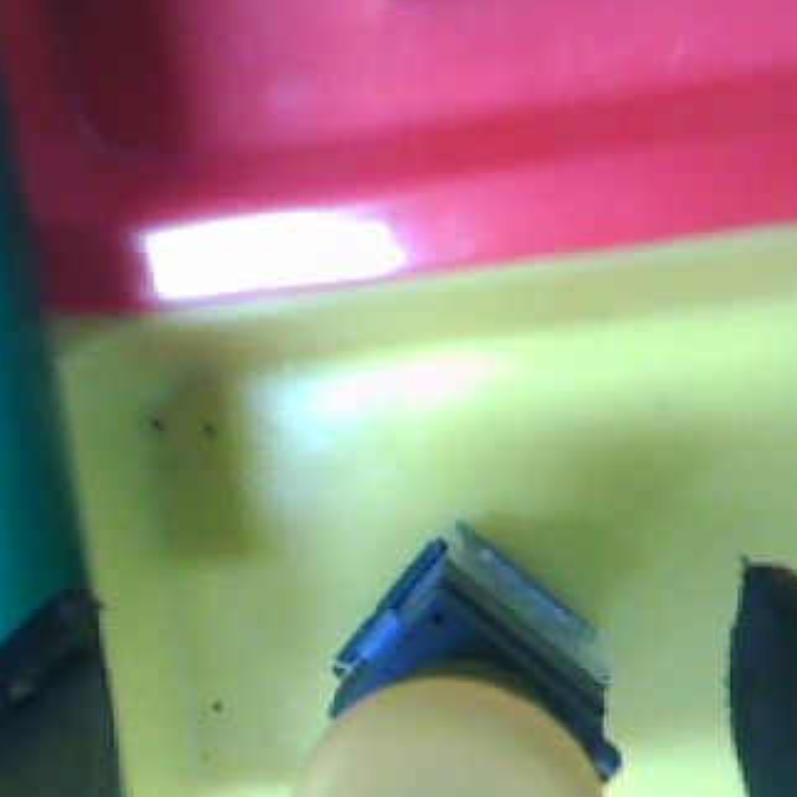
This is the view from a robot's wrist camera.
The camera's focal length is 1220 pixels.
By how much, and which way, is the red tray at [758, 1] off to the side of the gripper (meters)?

Right by 0.054m.

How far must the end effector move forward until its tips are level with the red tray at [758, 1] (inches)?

Approx. 4.3in.

